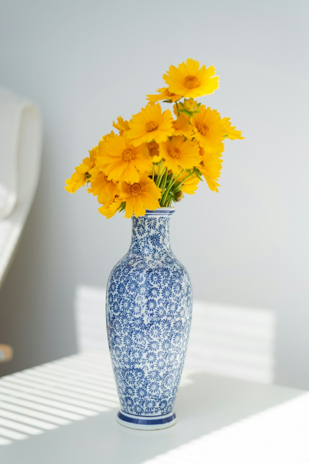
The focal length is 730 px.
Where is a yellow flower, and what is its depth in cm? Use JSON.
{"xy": [191, 79], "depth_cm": 78.0}
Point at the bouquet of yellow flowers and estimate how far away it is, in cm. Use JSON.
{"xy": [159, 147], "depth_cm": 77.9}
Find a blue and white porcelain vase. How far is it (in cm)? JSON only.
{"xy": [149, 324], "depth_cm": 81.4}
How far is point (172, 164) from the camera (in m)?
0.778
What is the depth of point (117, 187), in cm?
80.4
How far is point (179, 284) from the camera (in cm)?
83.0
